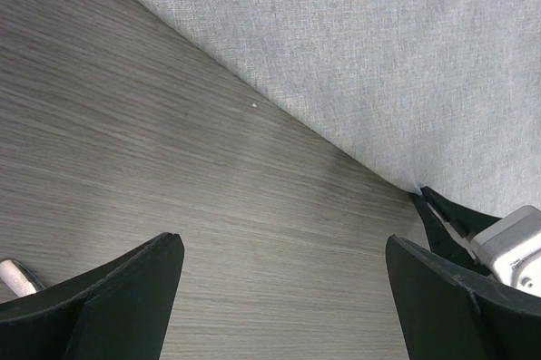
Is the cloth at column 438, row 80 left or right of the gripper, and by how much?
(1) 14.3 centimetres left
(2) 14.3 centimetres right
2
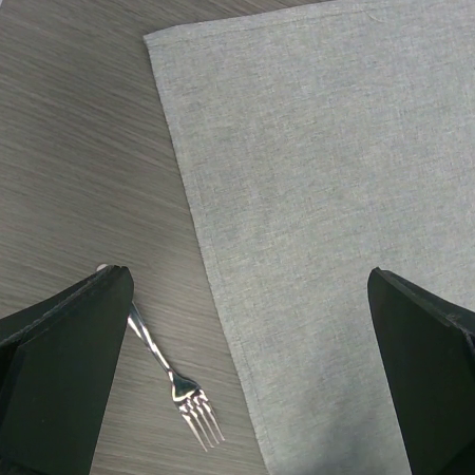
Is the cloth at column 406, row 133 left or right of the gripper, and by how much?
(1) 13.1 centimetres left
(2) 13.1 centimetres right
2
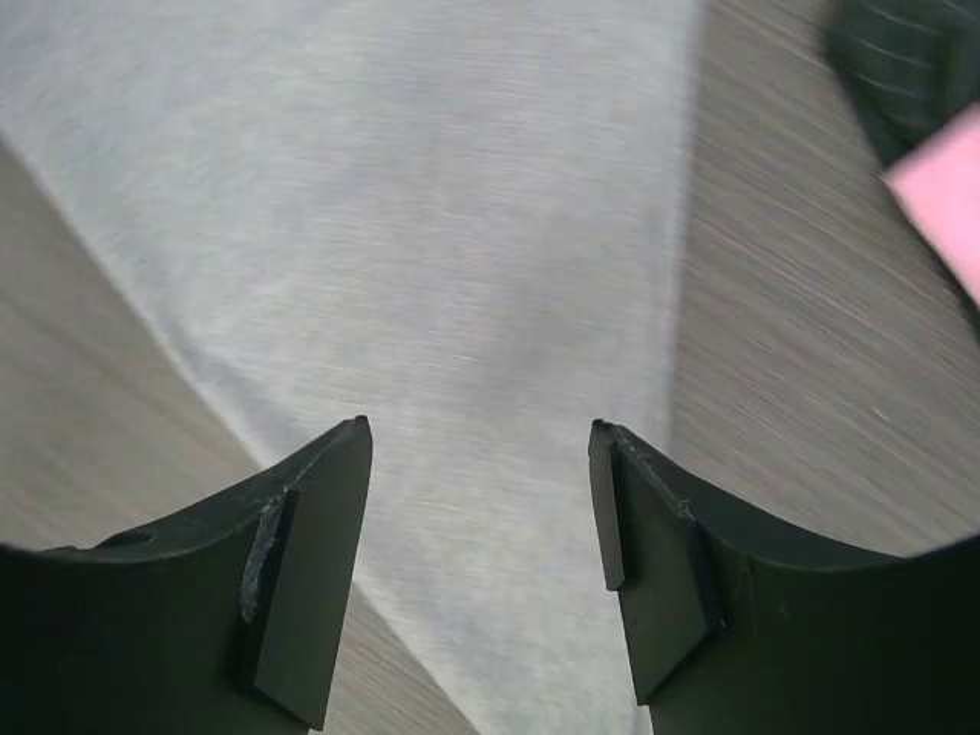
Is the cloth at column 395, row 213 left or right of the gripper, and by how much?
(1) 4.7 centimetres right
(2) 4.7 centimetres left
2
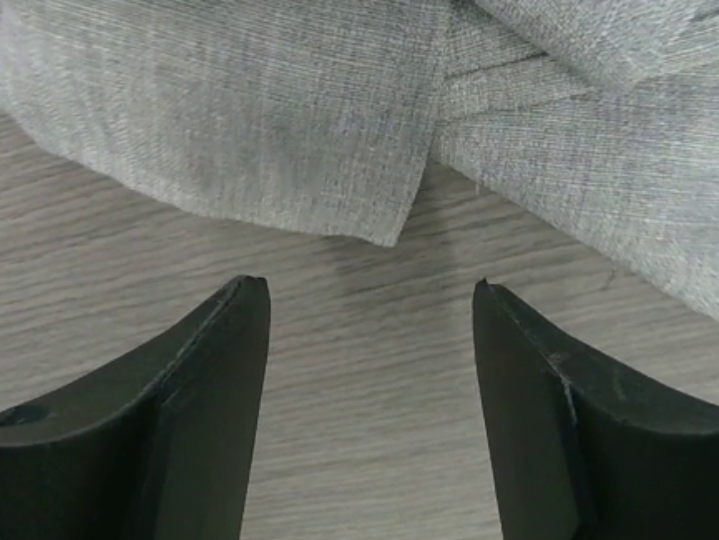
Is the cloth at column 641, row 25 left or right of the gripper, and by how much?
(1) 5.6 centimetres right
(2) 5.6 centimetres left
1
